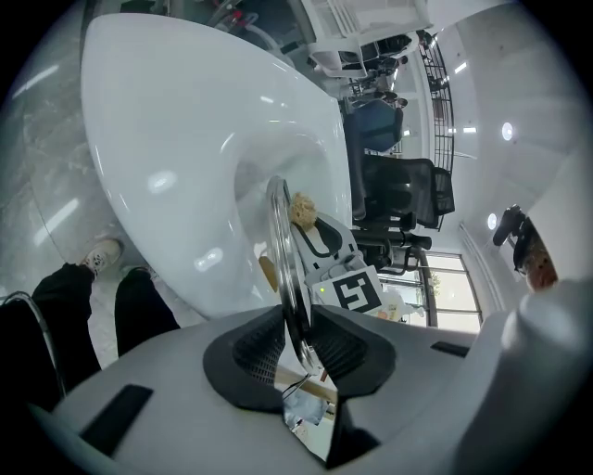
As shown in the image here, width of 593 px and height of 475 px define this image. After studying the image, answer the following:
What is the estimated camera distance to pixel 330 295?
0.159 metres

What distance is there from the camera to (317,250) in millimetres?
231

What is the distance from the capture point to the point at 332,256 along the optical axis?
0.220 metres

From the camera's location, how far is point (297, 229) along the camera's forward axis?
247 mm

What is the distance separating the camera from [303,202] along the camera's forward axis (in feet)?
0.739

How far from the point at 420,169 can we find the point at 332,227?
1015 mm

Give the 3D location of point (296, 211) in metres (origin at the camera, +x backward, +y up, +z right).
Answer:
(-0.225, 0.040, 0.000)

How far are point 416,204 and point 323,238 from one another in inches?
36.31

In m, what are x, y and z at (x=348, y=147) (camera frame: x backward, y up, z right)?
(-0.535, 0.385, 0.226)

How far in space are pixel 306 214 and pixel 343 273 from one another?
0.109 m

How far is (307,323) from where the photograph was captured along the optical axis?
9.4 centimetres

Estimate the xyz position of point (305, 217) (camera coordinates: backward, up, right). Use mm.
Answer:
(-232, 31, 13)

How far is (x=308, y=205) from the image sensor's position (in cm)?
22.6

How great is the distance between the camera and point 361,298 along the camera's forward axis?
6.00 inches

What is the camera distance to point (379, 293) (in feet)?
0.505

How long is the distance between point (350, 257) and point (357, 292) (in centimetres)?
5.9
